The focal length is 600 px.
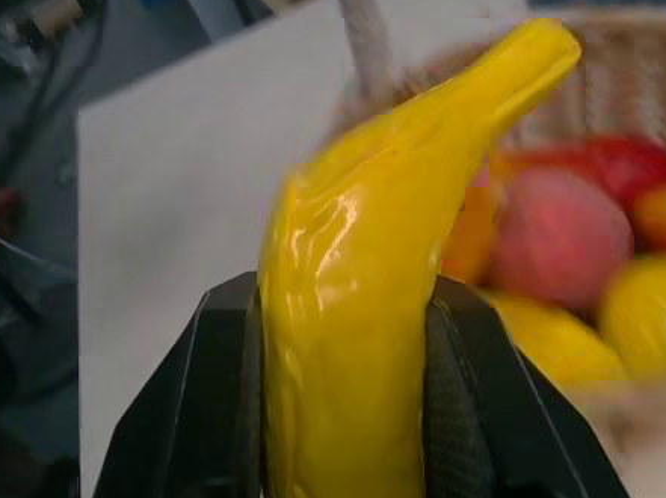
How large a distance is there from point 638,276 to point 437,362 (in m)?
0.176

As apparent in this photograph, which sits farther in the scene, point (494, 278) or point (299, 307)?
point (494, 278)

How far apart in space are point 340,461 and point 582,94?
0.254 metres

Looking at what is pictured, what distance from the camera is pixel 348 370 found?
0.072 metres

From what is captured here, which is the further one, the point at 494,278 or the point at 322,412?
the point at 494,278

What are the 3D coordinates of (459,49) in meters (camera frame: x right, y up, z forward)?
(0.056, 0.089, 0.266)

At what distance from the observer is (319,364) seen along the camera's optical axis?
0.236 feet

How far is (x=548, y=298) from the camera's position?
0.221 meters

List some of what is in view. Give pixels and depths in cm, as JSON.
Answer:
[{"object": "banana", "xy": [363, 371], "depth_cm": 7.2}]

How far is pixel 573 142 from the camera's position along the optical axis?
28.7cm

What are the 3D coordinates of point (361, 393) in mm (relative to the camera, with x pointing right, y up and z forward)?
(3, -17, 72)

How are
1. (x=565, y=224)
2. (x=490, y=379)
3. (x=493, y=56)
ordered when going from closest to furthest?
(x=490, y=379) < (x=493, y=56) < (x=565, y=224)

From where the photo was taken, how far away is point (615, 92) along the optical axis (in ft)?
0.899

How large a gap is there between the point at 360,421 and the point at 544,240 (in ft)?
0.540

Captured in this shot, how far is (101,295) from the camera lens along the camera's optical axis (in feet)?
1.316

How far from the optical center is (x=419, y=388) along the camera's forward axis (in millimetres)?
76

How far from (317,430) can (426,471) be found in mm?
15

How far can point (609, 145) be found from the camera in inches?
10.65
